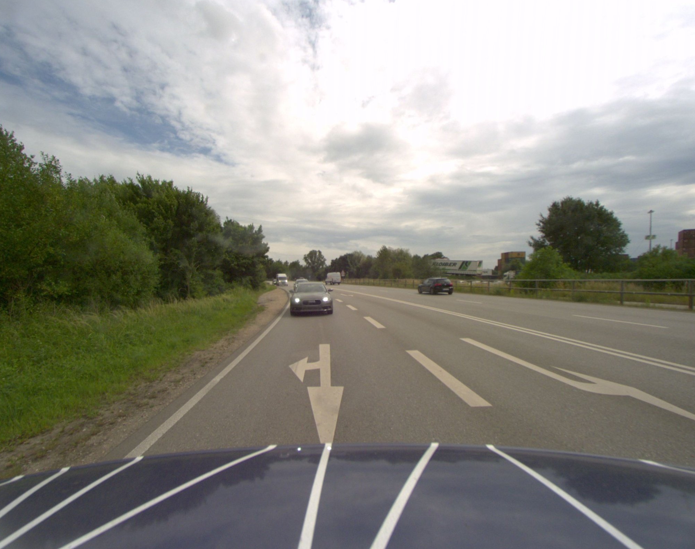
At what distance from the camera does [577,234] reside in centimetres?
4554

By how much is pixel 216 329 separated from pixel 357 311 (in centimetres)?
691

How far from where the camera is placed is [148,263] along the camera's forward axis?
12.9 m

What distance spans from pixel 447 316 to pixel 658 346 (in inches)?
253

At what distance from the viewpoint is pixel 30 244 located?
27.9 ft

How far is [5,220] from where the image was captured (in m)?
8.09

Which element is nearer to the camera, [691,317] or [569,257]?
[691,317]

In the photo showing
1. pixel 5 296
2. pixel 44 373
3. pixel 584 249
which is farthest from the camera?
pixel 584 249

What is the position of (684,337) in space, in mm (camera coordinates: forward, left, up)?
(8043, -8077, -1541)

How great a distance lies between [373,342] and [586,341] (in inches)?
198

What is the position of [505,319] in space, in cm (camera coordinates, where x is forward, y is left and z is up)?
(1191, -578, -166)

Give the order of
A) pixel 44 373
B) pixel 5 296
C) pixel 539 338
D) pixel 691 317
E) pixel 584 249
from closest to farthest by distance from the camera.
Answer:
pixel 44 373 < pixel 539 338 < pixel 5 296 < pixel 691 317 < pixel 584 249

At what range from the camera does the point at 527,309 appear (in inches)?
579

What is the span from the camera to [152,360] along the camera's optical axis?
6.25 meters

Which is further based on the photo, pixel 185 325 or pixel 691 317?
pixel 691 317

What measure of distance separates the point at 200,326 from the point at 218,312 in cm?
441

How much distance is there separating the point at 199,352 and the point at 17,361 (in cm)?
309

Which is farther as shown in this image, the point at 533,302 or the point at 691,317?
the point at 533,302

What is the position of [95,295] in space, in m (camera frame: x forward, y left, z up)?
(11.28, 9.54, -0.82)

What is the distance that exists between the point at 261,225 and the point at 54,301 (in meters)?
33.1

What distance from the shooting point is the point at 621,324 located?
10.3 metres

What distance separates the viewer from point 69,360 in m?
5.72

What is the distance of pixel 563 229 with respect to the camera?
45811 mm
